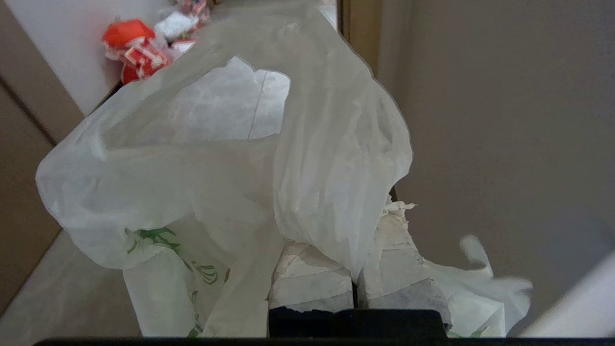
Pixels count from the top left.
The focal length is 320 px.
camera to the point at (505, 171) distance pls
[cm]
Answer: 36.5 centimetres
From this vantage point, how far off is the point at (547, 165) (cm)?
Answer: 29.3 centimetres
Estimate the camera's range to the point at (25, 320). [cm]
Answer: 85.6 centimetres
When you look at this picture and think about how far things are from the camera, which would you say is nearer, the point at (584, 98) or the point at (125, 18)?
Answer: the point at (584, 98)
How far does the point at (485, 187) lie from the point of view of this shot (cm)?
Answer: 41.2 centimetres
